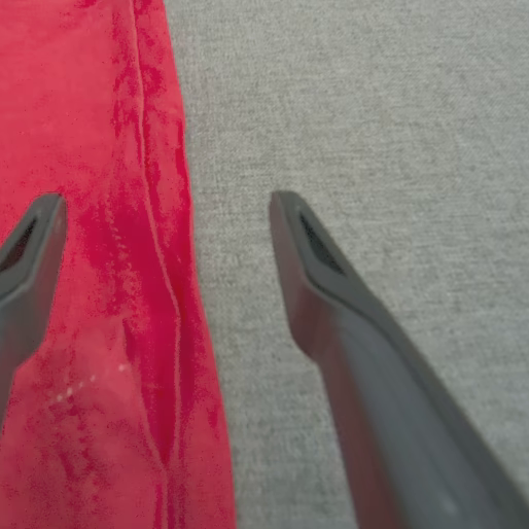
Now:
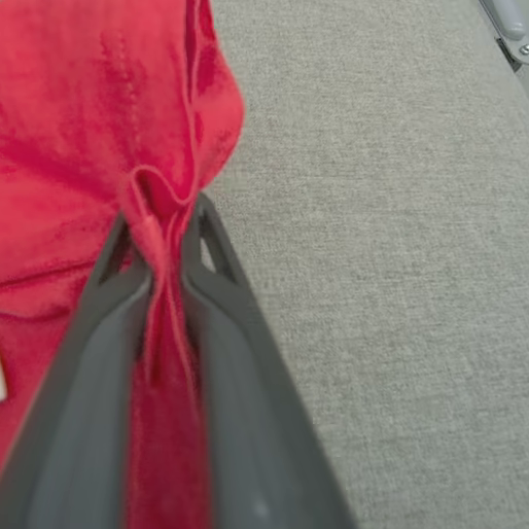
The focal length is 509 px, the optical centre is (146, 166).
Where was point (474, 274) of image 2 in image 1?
out of view
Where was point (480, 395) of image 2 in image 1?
out of view
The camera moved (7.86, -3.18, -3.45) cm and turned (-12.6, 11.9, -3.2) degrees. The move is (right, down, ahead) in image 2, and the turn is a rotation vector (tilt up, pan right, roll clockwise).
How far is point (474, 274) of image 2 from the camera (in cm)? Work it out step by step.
In image 1: out of view, so can't triangulate
Depth ≈ 19.0 cm
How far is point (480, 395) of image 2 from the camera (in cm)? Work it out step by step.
In image 1: out of view, so can't triangulate
Depth ≈ 16.7 cm
